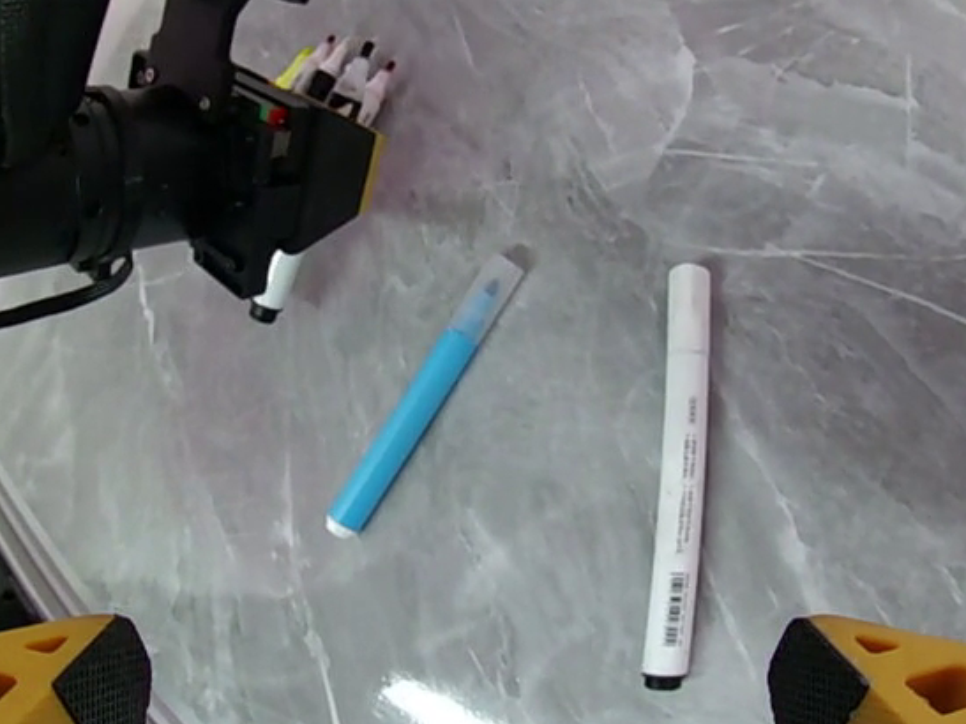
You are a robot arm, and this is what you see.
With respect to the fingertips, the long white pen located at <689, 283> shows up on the right side of the frame.
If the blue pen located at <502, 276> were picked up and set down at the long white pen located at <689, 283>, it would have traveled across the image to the right.
